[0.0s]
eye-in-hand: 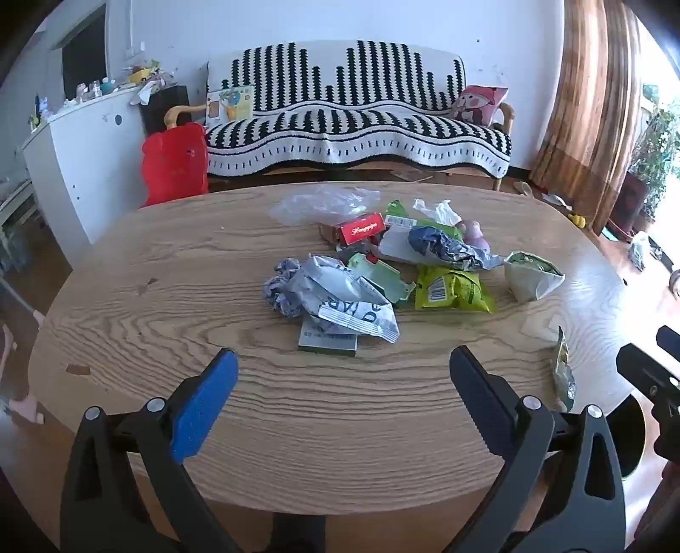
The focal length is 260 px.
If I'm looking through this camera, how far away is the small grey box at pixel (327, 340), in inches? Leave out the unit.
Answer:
9.6
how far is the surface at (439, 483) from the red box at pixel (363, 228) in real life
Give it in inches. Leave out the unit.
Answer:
10.9
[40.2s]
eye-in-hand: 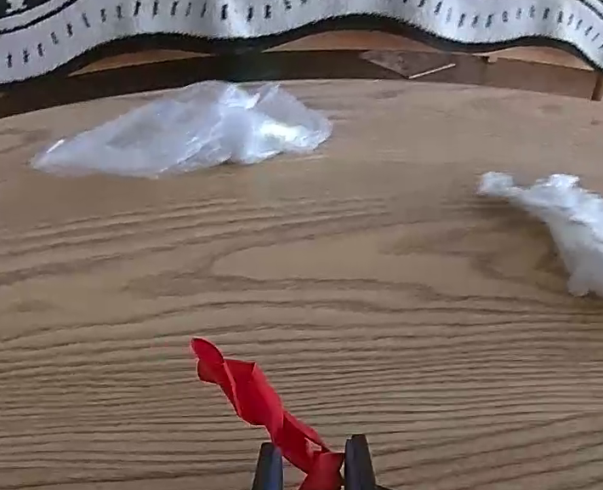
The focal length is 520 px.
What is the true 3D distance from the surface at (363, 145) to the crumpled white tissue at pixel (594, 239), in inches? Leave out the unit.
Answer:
6.0
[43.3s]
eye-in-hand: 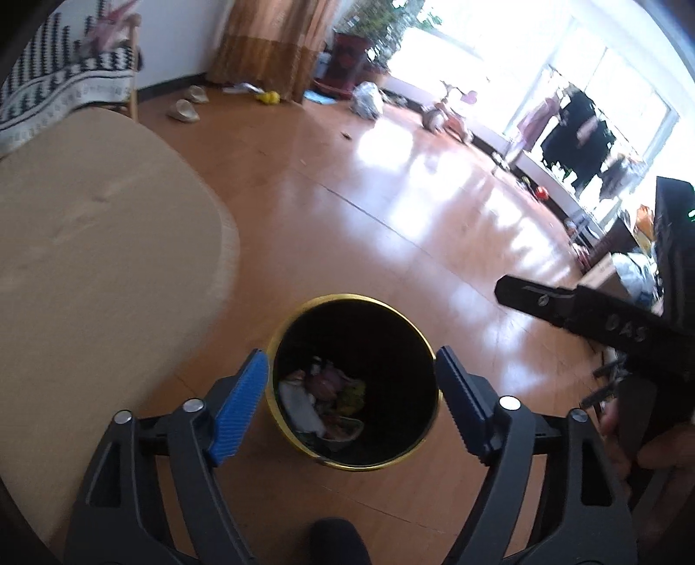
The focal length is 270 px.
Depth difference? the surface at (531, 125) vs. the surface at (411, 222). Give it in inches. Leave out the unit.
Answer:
19.0
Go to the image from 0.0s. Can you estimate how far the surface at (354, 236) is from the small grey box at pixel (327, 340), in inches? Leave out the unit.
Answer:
5.0
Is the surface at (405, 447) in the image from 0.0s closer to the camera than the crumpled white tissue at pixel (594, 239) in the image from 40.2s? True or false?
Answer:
True.
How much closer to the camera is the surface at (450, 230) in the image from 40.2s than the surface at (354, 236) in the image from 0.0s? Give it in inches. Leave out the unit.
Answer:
1.6
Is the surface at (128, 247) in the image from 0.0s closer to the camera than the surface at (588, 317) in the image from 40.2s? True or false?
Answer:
False.
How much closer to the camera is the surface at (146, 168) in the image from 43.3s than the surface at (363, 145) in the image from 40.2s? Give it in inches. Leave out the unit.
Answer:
6.3
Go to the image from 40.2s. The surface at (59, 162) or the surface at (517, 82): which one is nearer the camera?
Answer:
surface at (59, 162)
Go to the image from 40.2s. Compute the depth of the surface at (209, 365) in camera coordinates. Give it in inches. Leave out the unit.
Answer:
4.9
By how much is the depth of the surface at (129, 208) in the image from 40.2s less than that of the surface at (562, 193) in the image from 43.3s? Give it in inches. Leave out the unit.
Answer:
73.7
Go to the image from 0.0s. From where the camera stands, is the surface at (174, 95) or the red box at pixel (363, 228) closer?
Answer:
red box at pixel (363, 228)
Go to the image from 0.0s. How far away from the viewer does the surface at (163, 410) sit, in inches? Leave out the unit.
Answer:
2.4
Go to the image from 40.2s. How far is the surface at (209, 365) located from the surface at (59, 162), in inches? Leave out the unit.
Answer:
8.2
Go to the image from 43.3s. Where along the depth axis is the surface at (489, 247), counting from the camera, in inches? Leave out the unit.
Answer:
45.0
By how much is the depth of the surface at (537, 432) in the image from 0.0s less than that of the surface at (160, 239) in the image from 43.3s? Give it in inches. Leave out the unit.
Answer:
3.2
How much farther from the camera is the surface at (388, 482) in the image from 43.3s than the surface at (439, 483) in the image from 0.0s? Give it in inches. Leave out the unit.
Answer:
11.8
